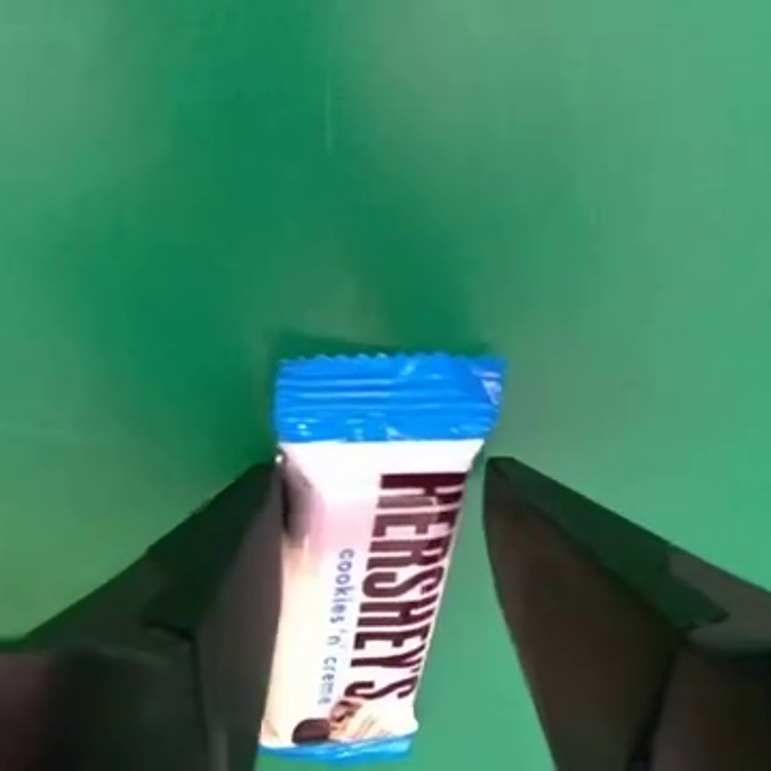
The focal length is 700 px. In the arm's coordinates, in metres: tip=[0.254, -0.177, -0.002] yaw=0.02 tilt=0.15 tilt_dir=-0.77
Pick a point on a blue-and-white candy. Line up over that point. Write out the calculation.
Blue-and-white candy: pixel (382, 562)
Spot straight below the gripper: (377, 506)
Offset right in the picture ≈ 0.000 m
Offset up in the picture ≈ -0.004 m
Picture right, in the arm's axes = (cos(yaw), sin(yaw)) = (cos(0.02), sin(0.02)) = (1.000, 0.020)
Picture up, in the arm's axes = (-sin(yaw), cos(yaw)) = (-0.020, 1.000)
Move = offset right × picture right + offset up × picture up = 0.000 × (1.000, 0.020) + (-0.004) × (-0.020, 1.000) = (0.000, -0.004) m
New position = tip + move = (0.254, -0.177) + (0.000, -0.004) = (0.254, -0.181) m
Distance to move = √(0.000² + (-0.004)²) = 0.004 m
Lined up before the move (within 0.02 m)? 0.004 < 0.02, so yes
